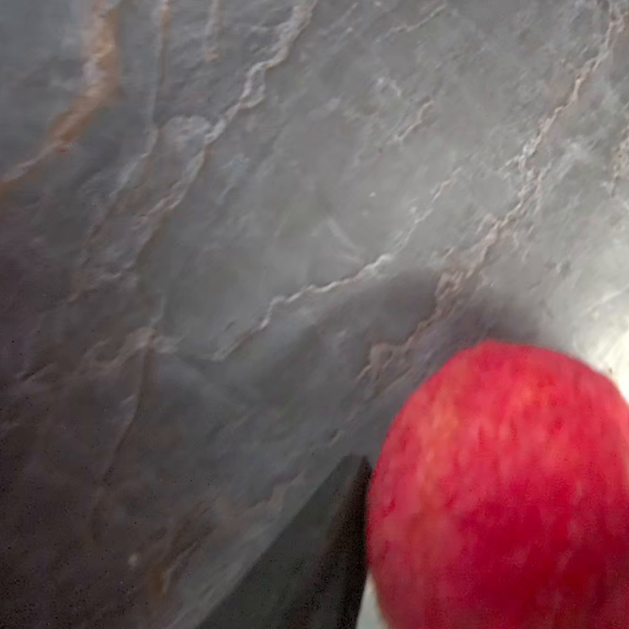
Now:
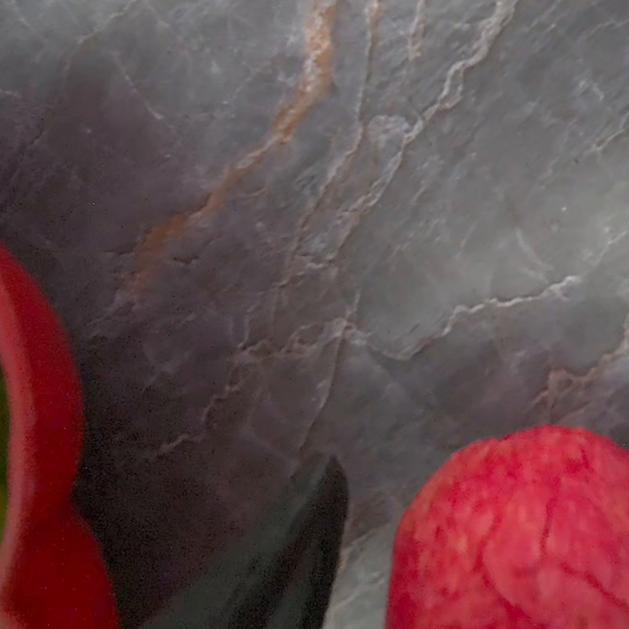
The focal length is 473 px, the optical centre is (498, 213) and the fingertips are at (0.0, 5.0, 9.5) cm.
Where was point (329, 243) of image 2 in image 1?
[126, 250]
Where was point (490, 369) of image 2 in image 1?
[312, 353]
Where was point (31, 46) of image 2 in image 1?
out of view
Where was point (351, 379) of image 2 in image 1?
[161, 389]
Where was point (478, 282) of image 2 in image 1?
[294, 272]
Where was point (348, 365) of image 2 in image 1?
[157, 375]
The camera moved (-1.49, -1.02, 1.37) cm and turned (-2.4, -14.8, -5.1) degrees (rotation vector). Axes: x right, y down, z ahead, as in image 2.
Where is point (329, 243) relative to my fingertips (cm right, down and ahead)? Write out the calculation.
In image 1: (126, 250)
Lens distortion: small
Without the rotation = (126, 250) rotated by (2.4, 14.8, 5.1) degrees = (293, 203)
Parallax in y = 203 - 243 = -40 px
Pixels from centre = 203 - 213 = -10 px
Depth = (focal length * move down - pixels from centre * move ahead) / parallax = (473 * (-1.02) - (-10) * 1.37) / (-40) = (-482.46 - (-13.7)) / (-40) = -468.76 / (-40) = 11.7 cm
Right of the camera = (x - centre x) * depth / focal length = (329 - 498) * 11.7 / 473 = -4.2 cm
Down from the camera = (y - centre y) * depth / focal length = (243 - 213) * 11.7 / 473 = 0.7 cm
From the fingertips = (right, down, depth) - fingertips = (-4.2, 0.7, 11.7) - (0.0, 5.0, 9.5) = (-4.2, -4.3, 2.2) cm
Between the fingers? no
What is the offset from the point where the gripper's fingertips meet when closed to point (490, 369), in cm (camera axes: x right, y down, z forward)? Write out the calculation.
In image 1: (312, 353)
Lens distortion: small
Without the rotation = (312, 353) rotated by (2.4, 14.8, 5.1) degrees = (434, 313)
Parallax in x = 434 - 490 = -56 px
Pixels from centre = 434 - 498 = -64 px
Depth = (focal length * move right - pixels from centre * move ahead) / parallax = (473 * (-1.49) - (-64) * 1.37) / (-56) = (-704.77 - (-87.68)) / (-56) = -617.09 / (-56) = 11.0 cm
Right of the camera ~ -0.2 cm
Down from the camera ~ 3.4 cm
From the fingertips = (right, down, depth) - fingertips = (-0.2, 3.4, 11.0) - (0.0, 5.0, 9.5) = (-0.2, -1.6, 1.5) cm
Between the fingers? no
